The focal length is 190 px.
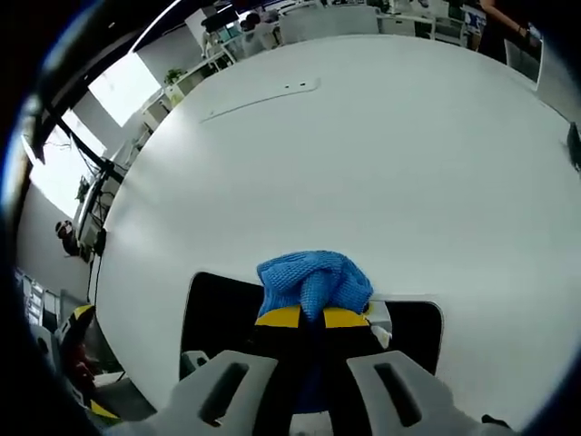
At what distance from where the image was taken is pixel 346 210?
0.544 feet

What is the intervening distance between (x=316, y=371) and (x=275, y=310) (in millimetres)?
41

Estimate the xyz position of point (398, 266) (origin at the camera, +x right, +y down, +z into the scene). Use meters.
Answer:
(0.076, 0.036, 0.131)

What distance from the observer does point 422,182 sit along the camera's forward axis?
155mm

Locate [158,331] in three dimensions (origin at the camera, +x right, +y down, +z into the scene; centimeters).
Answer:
(-18.5, 14.4, 16.5)

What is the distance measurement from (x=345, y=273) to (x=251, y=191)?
14.5cm

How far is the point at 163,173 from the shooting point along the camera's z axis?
322mm

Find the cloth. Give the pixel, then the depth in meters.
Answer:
(313, 280), 0.104 meters

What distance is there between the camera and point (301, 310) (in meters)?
0.099

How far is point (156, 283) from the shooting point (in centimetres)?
19.7

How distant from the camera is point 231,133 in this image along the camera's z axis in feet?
0.949

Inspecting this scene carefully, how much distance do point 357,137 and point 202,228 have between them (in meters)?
0.213

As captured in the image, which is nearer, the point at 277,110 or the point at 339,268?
the point at 339,268

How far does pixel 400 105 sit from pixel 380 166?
5.21 inches

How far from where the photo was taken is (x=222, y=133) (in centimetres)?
30.0

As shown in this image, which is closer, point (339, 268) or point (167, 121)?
point (339, 268)

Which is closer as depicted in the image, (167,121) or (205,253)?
(205,253)

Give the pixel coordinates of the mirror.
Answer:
(218, 313)

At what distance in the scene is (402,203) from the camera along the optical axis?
15.3 cm
